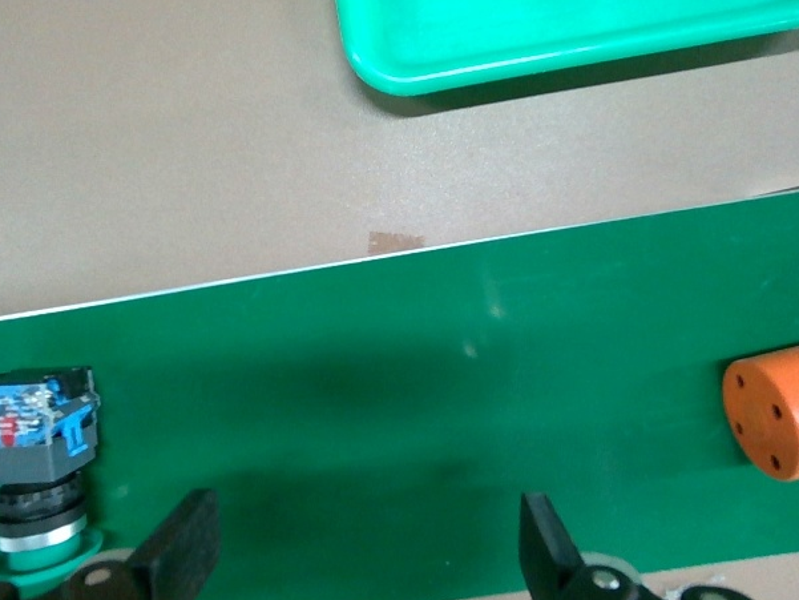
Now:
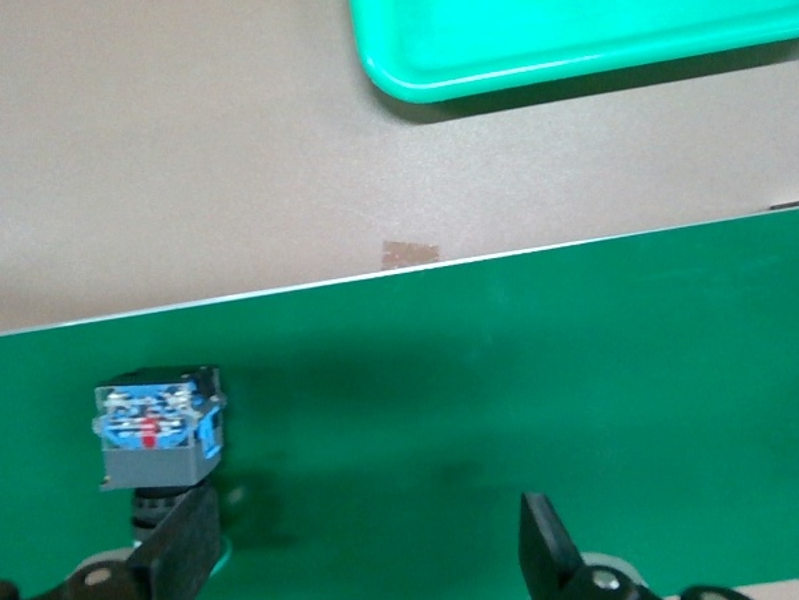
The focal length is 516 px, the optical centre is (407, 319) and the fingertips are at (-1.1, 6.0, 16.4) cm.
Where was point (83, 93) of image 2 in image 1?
[76, 87]
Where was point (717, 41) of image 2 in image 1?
[691, 37]
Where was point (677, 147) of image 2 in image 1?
[656, 139]
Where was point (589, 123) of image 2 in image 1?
[570, 116]
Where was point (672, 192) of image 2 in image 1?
[651, 182]
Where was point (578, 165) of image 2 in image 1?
[560, 157]
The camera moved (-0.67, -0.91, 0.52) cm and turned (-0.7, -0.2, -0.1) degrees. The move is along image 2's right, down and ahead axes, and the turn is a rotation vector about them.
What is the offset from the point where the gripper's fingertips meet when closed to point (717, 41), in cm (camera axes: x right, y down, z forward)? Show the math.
Same point in image 1: (691, 37)
Lens distortion: small
With the camera's turn undone = (691, 37) rotated by (0.7, 0.2, 0.1) degrees = (696, 29)
Parallax in x = 696 - 717 = -21 px
Pixels from centre = 696 - 407 = 289 px
Depth = (focal length · move right - pixels from centre · move ahead) / parallax = (516 · (-0.67) - 289 · 0.52) / (-21) = (-345.72 - 150.28) / (-21) = -496 / (-21) = 23.6 cm
Right of the camera = (x - centre x) · depth / focal length = (717 - 407) · 23.6 / 516 = 14.2 cm
Down from the camera = (y - centre y) · depth / focal length = (41 - 319) · 23.6 / 516 = -12.7 cm
Offset = (right, down, depth) - fingertips = (14.2, -12.7, 23.6) - (-1.1, 6.0, 16.4) = (15.3, -18.7, 7.2) cm
Between the fingers? no
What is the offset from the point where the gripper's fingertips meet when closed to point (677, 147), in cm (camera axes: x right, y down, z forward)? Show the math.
Same point in image 1: (656, 139)
Lens distortion: small, but the point shifts too little to triangulate reliably
Estimated depth ≈ 25.8 cm
Right of the camera = (x - centre x) · depth / focal length = (677 - 407) · 25.8 / 516 = 13.5 cm
Down from the camera = (y - centre y) · depth / focal length = (147 - 319) · 25.8 / 516 = -8.6 cm
Offset = (right, down, depth) - fingertips = (13.5, -8.6, 25.8) - (-1.1, 6.0, 16.4) = (14.6, -14.6, 9.4) cm
Between the fingers? no
